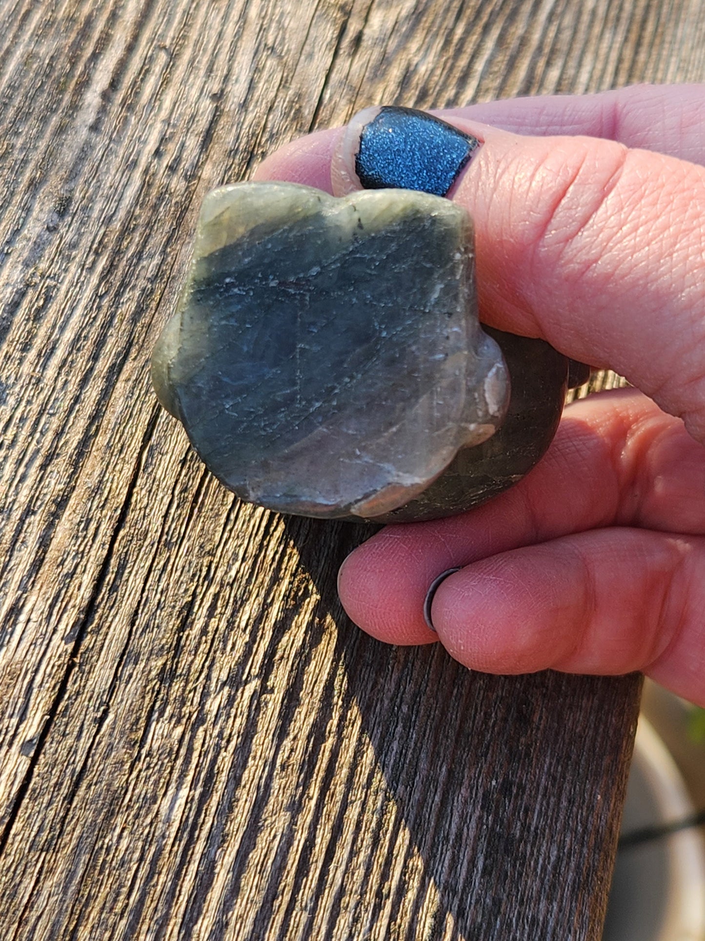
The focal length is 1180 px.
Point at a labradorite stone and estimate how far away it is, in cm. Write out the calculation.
Location: (330, 349)
Edges: (206, 197), (454, 510)
Span in the image = √((454 - 206)² + (510 - 197)²) = 399 px
Real span ≈ 4.4 cm
Depth = focal length · real span / span in the image = 1180 · 4.4 / 399 = 13.0 cm
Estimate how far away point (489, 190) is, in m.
0.135
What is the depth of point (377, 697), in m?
0.153
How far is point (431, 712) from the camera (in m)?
0.154
